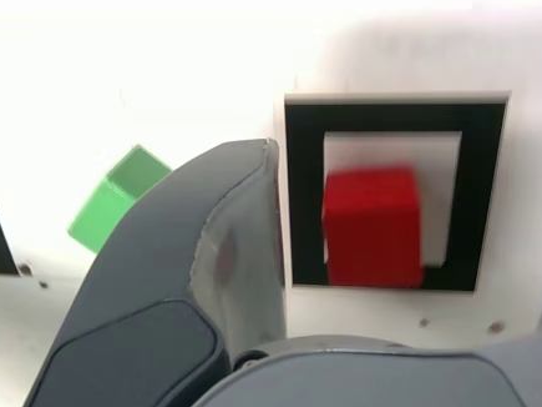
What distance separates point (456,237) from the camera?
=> The depth is 9.6 in.
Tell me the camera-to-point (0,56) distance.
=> I'd say 9.1 in.
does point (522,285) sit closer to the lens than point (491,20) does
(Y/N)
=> N
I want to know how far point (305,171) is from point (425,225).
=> The distance is about 2.6 in.
